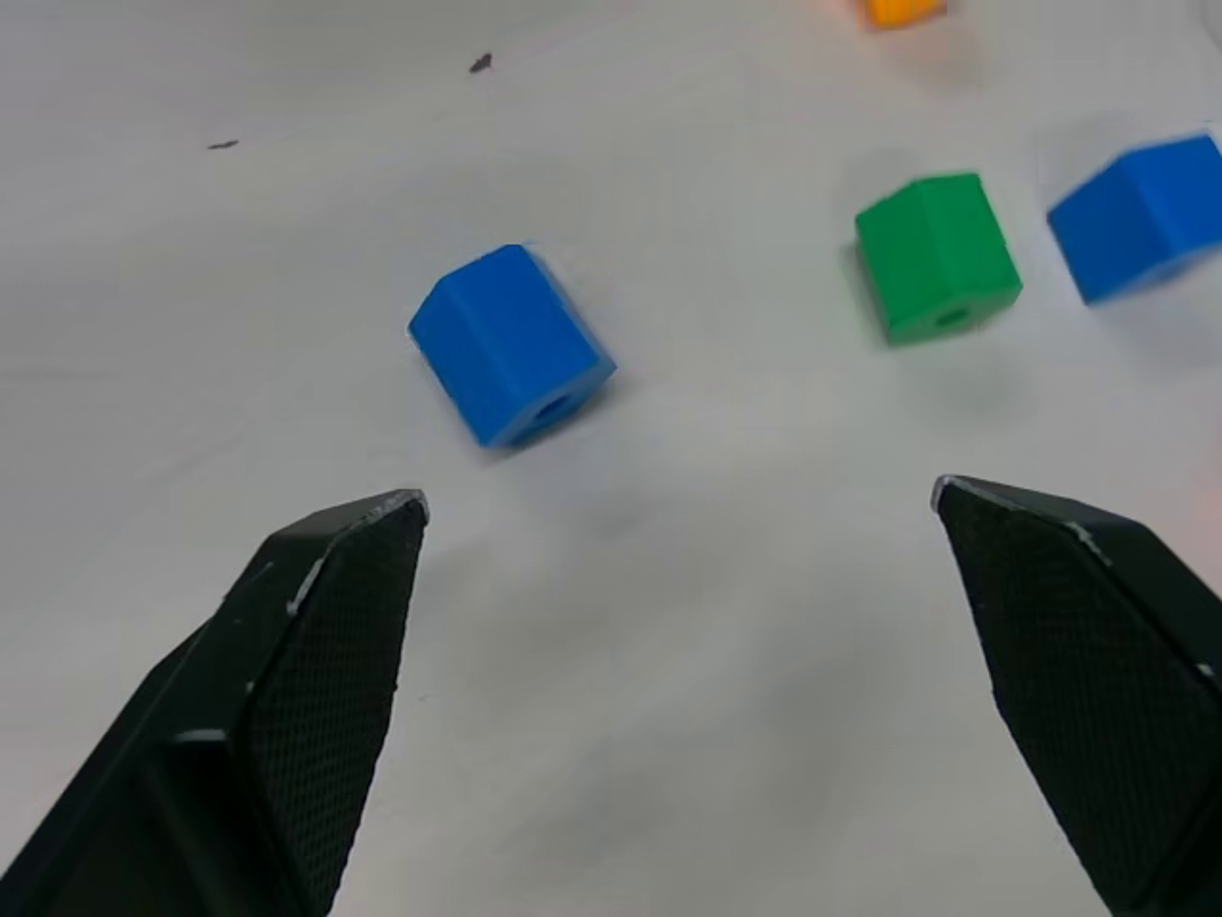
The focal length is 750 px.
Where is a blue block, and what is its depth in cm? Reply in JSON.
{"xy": [1142, 218], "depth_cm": 17.8}
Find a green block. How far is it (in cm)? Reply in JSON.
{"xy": [936, 256], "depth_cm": 16.0}
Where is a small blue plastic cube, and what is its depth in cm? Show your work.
Location: (516, 358)
Edge pixels: (460, 267), (558, 422)
Apparent span = sqrt((558 - 460)^2 + (422 - 267)^2) = 183 px
Actual span: about 3.6 cm
Distance = focal length * actual span / apparent span = 750 * 3.6 / 183 = 14.8 cm
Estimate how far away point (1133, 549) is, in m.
0.07
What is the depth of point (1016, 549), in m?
0.08
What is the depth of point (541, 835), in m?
0.12
